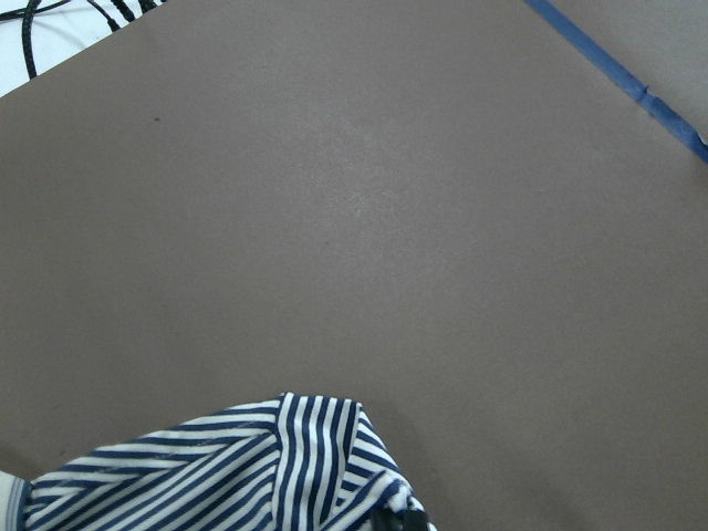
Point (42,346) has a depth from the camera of 24.8 cm.
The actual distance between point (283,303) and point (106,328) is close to 8.7 cm.
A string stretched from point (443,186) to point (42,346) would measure 21.1 cm.
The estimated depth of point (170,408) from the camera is 23.0 cm.
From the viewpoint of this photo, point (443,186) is 25.7 cm away.
